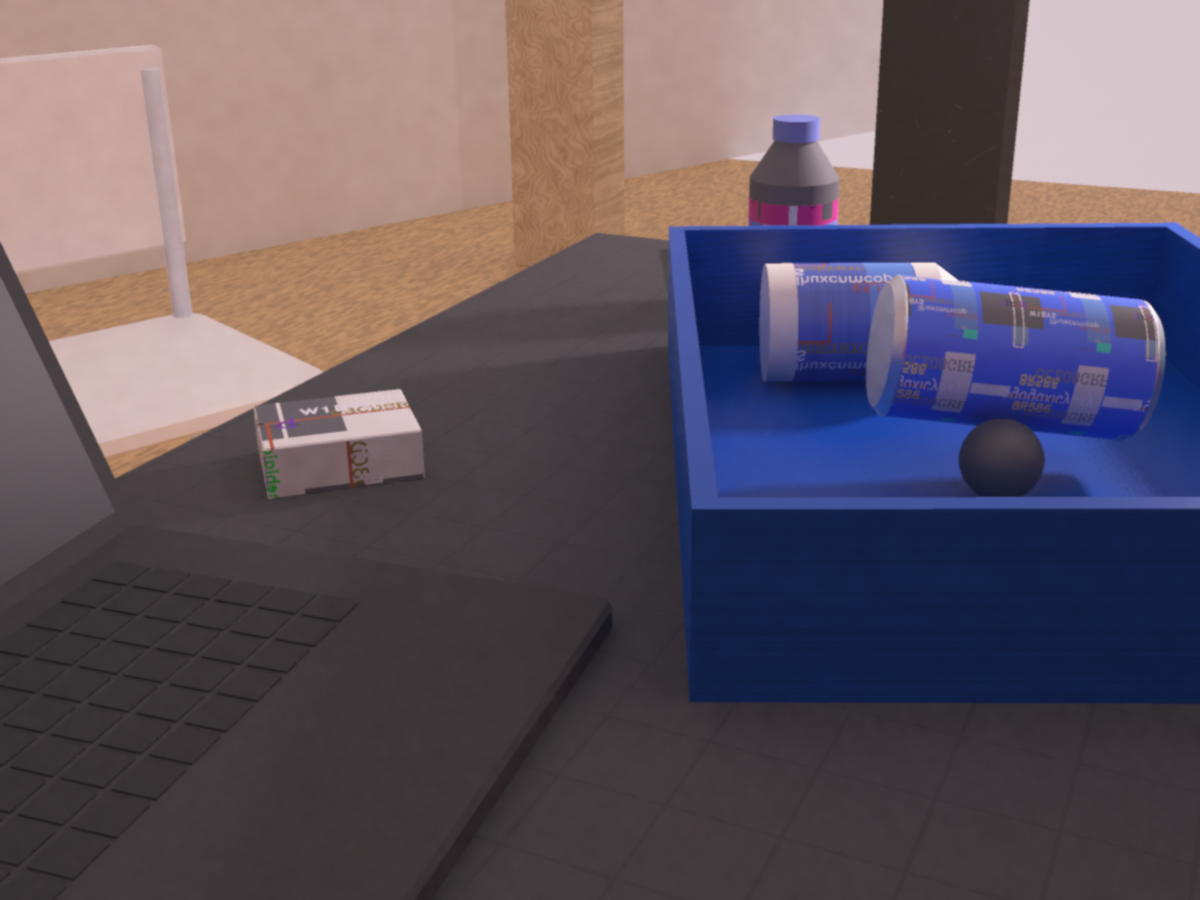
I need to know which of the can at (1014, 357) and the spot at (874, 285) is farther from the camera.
the spot at (874, 285)
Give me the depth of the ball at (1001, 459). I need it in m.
0.611 m
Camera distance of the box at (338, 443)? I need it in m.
0.652 m
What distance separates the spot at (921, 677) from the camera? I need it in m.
0.481 m
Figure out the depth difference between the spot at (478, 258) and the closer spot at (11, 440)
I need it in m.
3.628 m
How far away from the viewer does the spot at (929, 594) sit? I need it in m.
0.469 m
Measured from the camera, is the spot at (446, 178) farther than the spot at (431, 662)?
yes
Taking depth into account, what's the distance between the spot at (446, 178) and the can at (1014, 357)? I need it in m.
4.251 m
